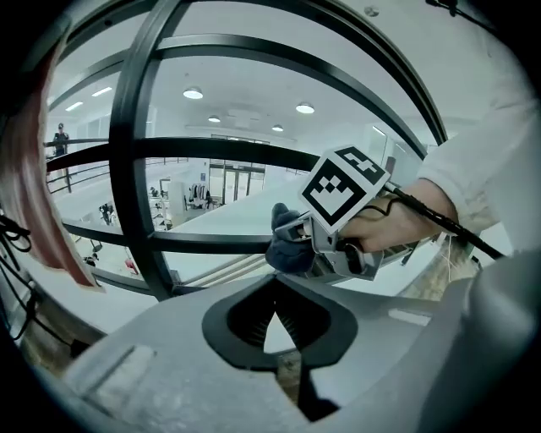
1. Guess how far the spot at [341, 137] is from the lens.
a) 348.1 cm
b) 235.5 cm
a
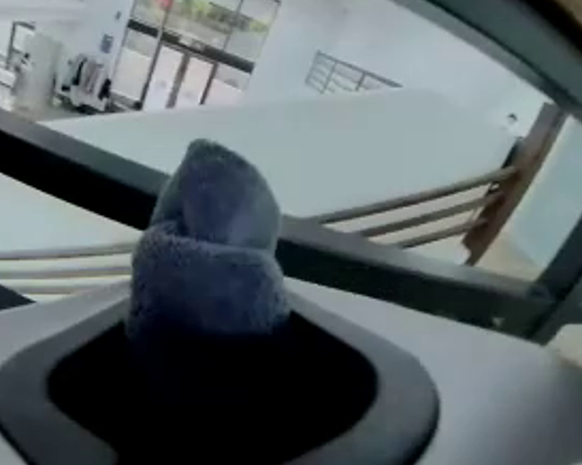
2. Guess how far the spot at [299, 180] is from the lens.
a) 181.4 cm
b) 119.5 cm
a
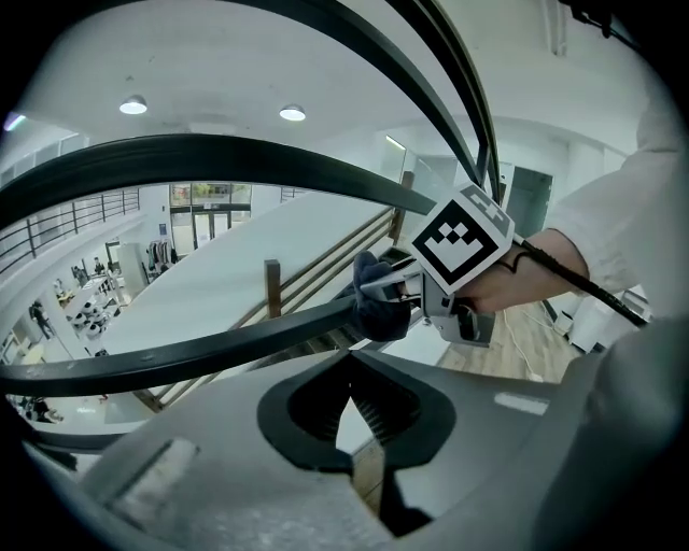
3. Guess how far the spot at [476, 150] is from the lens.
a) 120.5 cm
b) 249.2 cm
b
